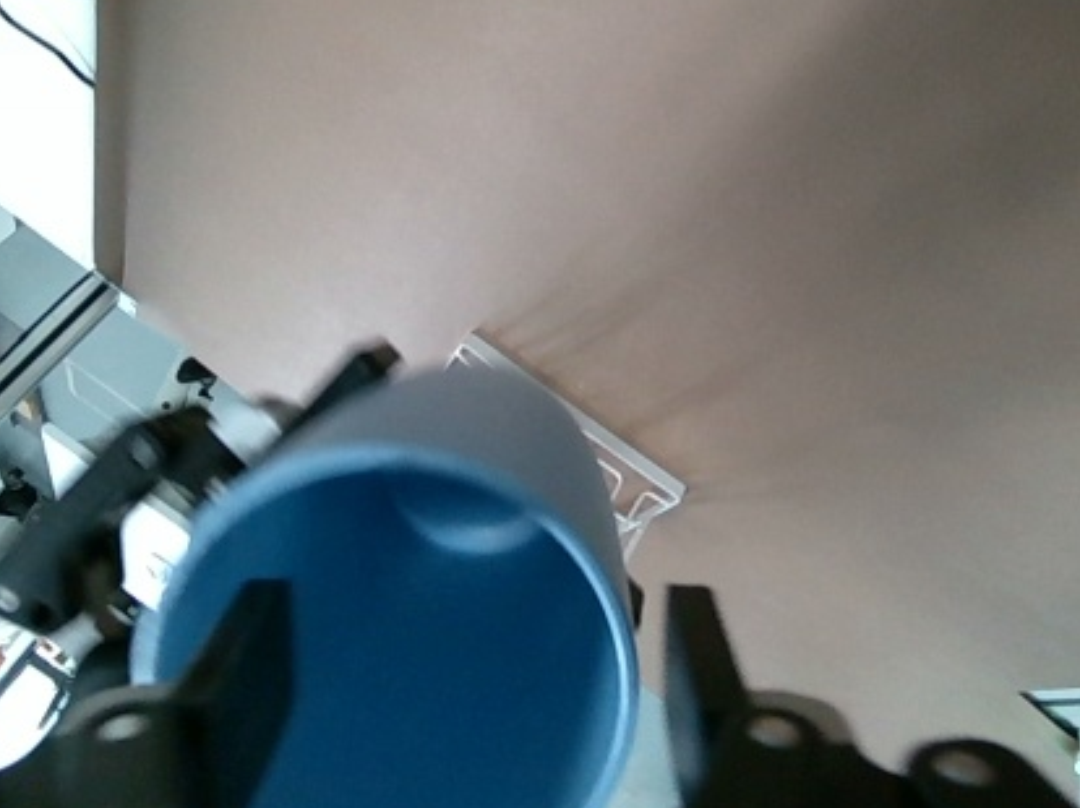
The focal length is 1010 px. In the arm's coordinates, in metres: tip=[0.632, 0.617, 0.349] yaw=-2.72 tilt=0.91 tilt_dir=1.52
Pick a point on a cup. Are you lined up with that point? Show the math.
Cup: at (416, 650)
Going straight down, the gripper lands at: (575, 479)
Offset right in the image ≈ -0.020 m
Offset up in the image ≈ -0.048 m
Image right, in the arm's axes = (cos(yaw), sin(yaw)) = (cos(-2.72), sin(-2.72)) = (-0.912, -0.409)
Image up, in the arm's axes = (-sin(yaw), cos(yaw)) = (0.409, -0.912)
Move = offset right · image right + offset up · image up = -0.020 · (-0.912, -0.409) + (-0.048) · (0.409, -0.912) = (-0.001, 0.052) m
Target = tip + move = (0.632, 0.617) + (-0.001, 0.052) = (0.631, 0.669) m
Length of the move = √((-0.001)² + 0.052²) = 0.052 m
Lined up (within 0.02 m)? 0.052 ≥ 0.02, so no
